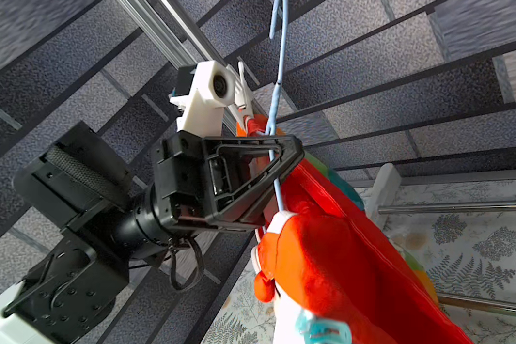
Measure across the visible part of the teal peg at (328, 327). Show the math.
Real span ~ 3.2 cm
Opposite edges: (299, 333), (347, 324)
Span in the image = sqrt((347 - 299)**2 + (333 - 324)**2) = 49 px
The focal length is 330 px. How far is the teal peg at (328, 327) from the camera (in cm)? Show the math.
Depth = focal length * real span / span in the image = 330 * 3.2 / 49 = 21.6 cm
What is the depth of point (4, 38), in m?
0.586
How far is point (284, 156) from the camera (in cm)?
24.8
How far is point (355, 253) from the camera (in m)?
0.270
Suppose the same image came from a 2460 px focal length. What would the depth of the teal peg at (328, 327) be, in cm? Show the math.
Depth = focal length * real span / span in the image = 2460 * 3.2 / 49 = 160.7 cm
